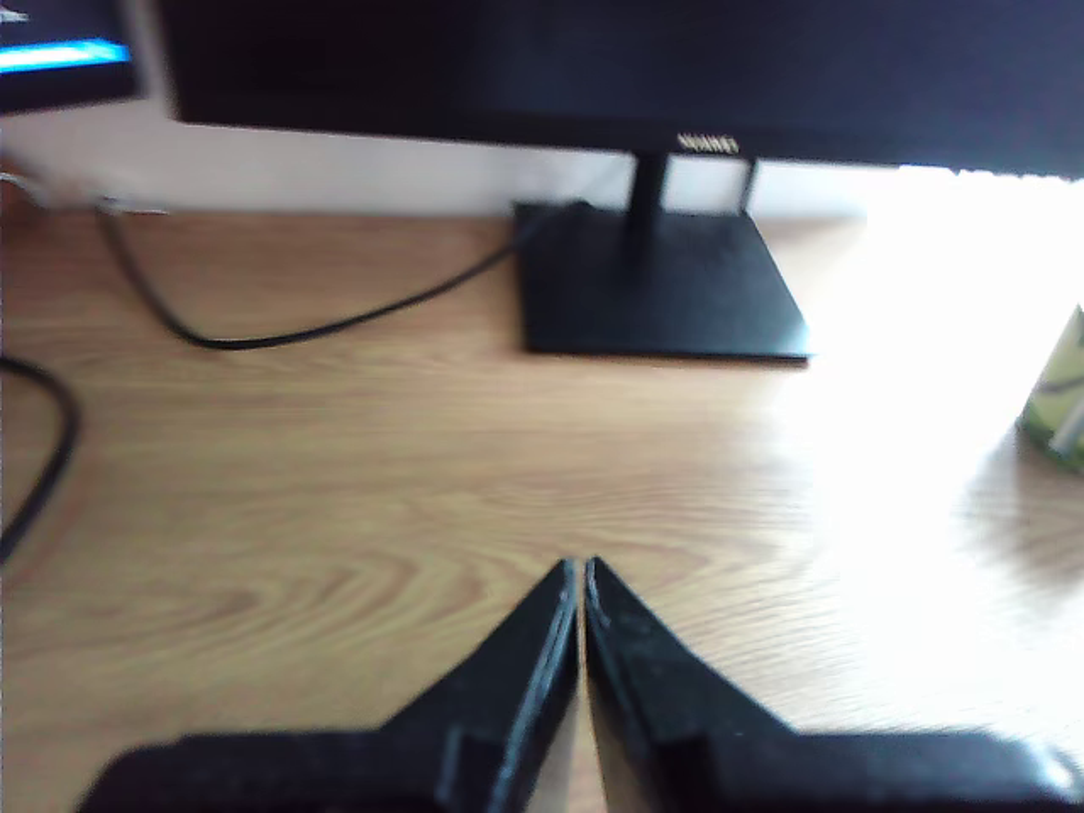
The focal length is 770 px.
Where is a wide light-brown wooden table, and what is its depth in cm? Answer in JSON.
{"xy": [339, 510], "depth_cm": 34.7}
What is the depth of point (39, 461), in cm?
35.1
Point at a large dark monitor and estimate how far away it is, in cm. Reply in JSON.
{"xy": [610, 66], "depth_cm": 37.9}
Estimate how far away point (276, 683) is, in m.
0.284
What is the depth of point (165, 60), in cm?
36.3
